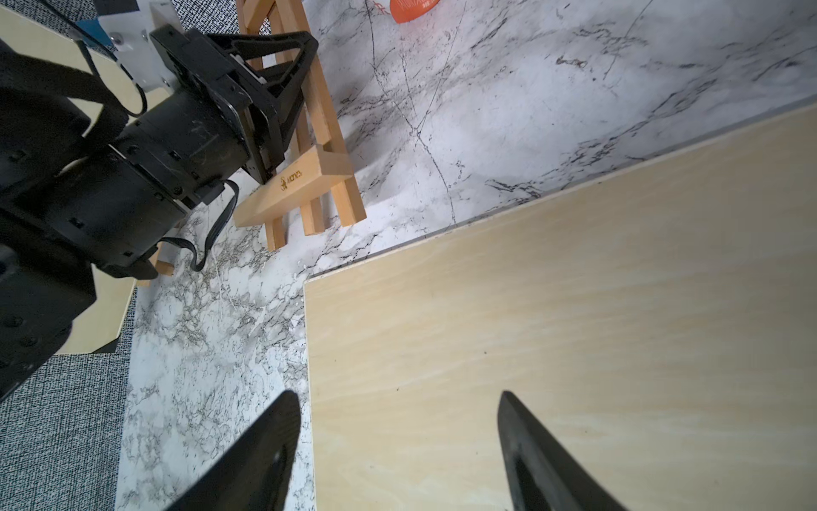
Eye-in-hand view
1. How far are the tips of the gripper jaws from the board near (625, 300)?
Approx. 13.7 cm.
